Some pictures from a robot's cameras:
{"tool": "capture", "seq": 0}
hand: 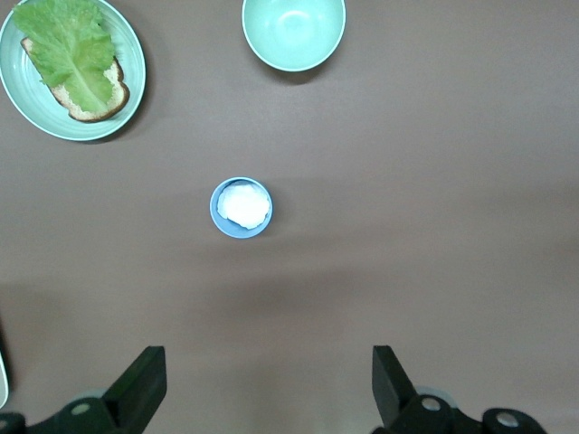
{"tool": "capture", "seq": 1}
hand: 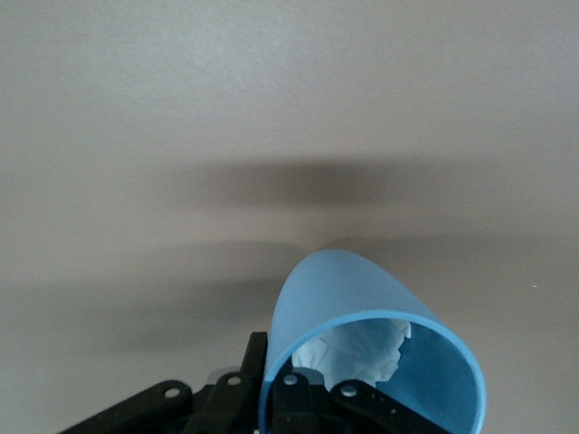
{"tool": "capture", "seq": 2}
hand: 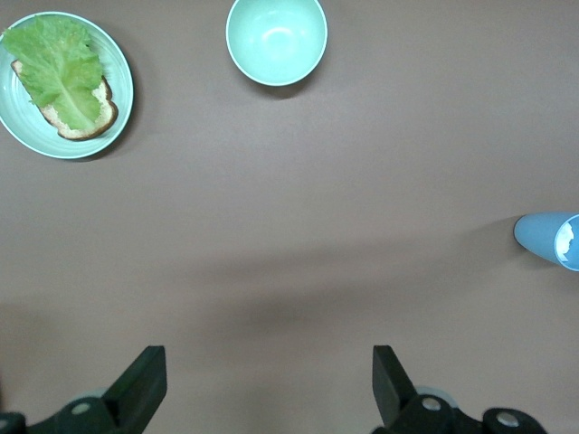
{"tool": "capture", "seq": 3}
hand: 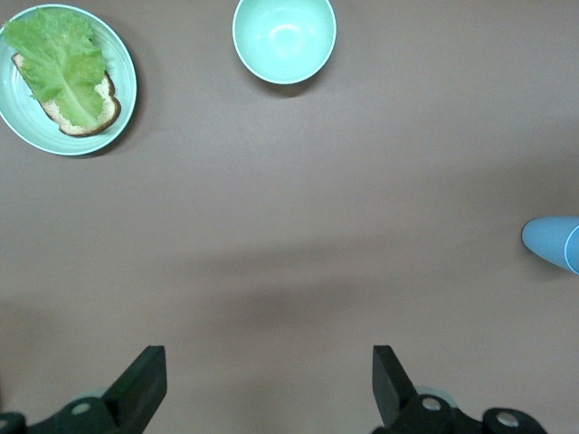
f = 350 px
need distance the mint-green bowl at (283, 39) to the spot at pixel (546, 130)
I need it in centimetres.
41.3
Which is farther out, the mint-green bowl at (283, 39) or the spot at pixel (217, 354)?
spot at pixel (217, 354)
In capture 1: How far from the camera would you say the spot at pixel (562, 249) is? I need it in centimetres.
24.7
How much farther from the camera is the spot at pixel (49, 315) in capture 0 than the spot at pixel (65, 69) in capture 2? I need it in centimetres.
9.1
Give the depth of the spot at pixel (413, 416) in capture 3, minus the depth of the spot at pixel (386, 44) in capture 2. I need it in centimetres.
-40.6
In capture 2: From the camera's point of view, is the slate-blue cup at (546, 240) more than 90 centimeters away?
no
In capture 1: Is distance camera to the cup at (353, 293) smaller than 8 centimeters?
no
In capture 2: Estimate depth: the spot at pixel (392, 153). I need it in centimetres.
52.9
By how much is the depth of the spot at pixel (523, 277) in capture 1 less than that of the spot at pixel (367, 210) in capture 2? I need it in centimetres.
28.8
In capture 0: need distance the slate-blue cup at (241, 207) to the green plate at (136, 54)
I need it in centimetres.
25.8
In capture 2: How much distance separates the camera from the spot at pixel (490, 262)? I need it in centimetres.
55.8
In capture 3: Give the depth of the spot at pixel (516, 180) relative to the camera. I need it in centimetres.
53.3
